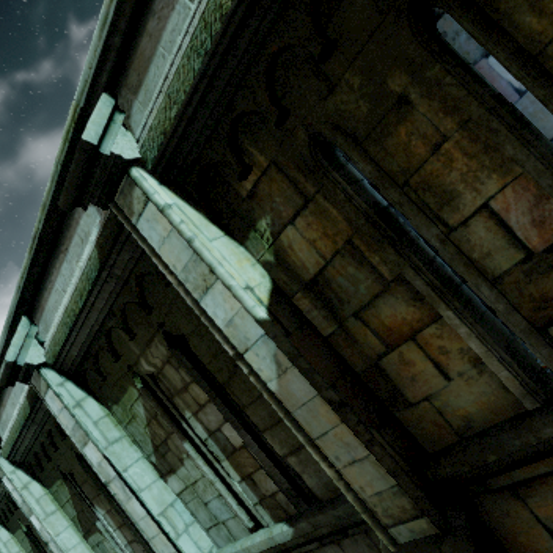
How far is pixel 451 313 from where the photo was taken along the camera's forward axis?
3740 millimetres

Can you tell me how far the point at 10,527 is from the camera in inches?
423

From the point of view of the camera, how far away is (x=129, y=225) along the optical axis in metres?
4.57

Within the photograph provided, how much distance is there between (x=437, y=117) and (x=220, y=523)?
5.13 meters

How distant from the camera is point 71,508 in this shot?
8358 millimetres

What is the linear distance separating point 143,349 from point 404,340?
310 centimetres

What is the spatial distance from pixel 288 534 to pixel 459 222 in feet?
11.8

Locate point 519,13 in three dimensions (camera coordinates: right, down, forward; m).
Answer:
(1.25, -1.37, 3.14)

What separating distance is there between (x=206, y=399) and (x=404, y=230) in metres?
2.77

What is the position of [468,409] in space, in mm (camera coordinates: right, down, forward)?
(1411, 1017, 3914)

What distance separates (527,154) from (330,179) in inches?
48.5

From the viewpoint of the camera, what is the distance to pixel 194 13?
391 centimetres

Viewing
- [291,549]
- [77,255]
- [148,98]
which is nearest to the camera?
[148,98]

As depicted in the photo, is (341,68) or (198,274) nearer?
(341,68)

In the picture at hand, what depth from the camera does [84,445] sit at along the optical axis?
6449mm

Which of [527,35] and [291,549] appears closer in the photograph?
[527,35]

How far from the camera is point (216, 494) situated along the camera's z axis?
231 inches

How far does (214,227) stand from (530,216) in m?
2.35

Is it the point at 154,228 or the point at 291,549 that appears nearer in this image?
the point at 154,228

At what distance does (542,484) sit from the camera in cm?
372

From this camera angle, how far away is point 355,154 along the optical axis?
3771 mm

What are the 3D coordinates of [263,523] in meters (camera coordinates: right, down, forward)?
(-0.16, 2.88, 5.54)

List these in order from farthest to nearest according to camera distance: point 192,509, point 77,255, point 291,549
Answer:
1. point 192,509
2. point 77,255
3. point 291,549
